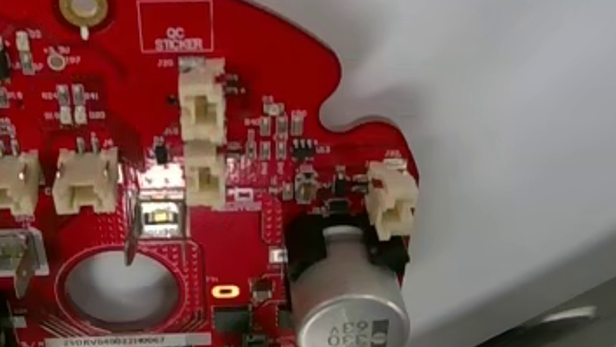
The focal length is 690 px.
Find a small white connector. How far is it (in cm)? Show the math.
Position in the image: (391, 201)
Opposite edges: (391, 161), (391, 236)
Span in pixels = 236 − 161 = 75 px
True span ≈ 1.1 cm
Depth = focal length × true span ÷ span in pixels = 690 × 1.1 ÷ 75 = 10.1 cm
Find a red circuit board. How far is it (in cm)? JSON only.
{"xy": [274, 156], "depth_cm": 9.8}
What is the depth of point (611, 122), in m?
0.111
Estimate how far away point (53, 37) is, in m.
0.087
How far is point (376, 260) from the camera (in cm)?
9.8
